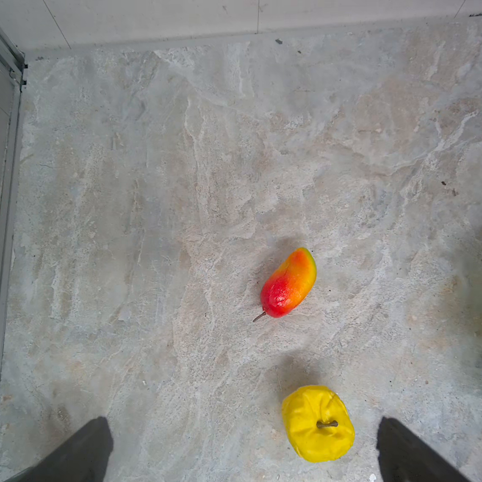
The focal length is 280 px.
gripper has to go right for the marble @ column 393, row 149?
yes
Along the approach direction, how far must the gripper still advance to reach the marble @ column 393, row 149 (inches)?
13.8 in
